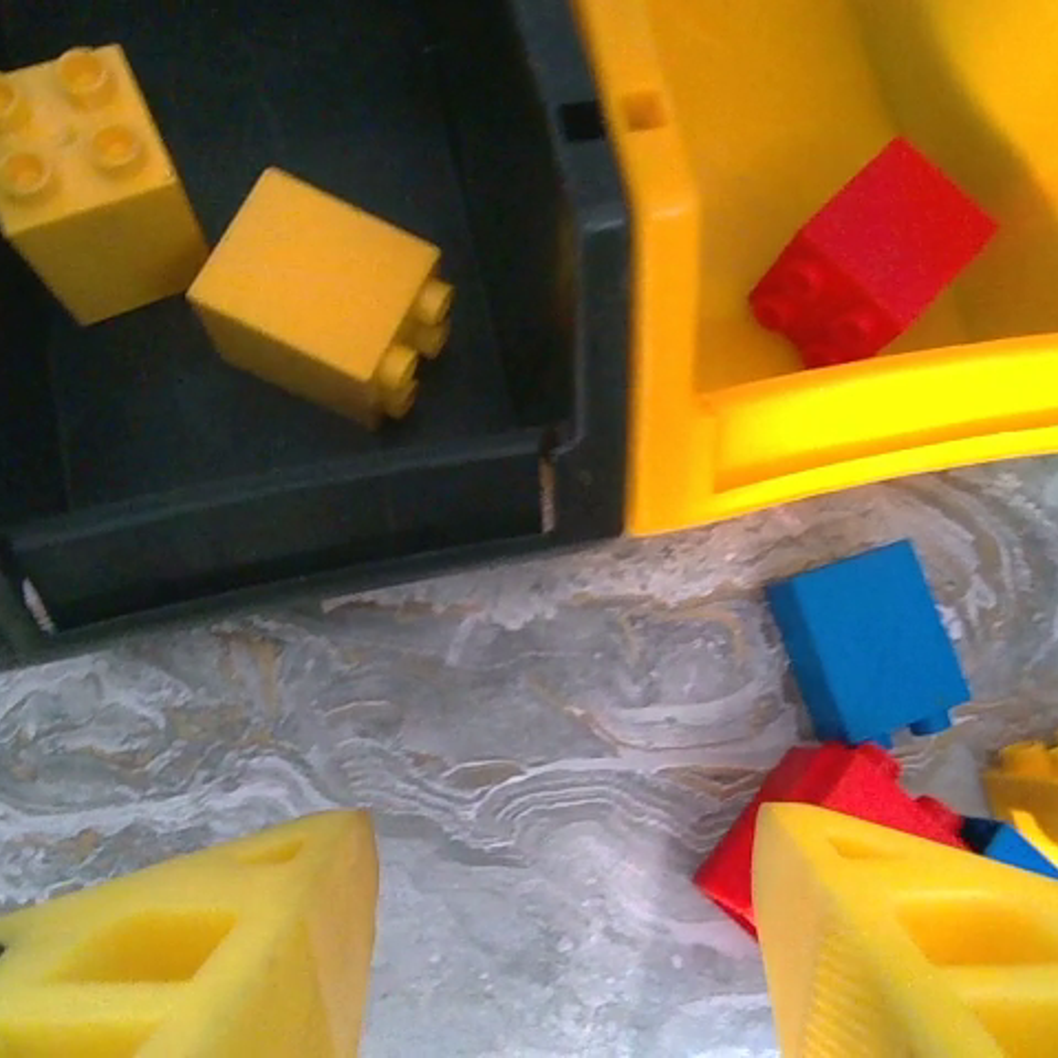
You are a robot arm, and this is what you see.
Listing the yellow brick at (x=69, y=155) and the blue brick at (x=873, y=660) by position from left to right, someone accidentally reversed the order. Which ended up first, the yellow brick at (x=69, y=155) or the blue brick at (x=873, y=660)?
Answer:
the blue brick
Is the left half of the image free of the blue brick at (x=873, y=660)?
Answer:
yes
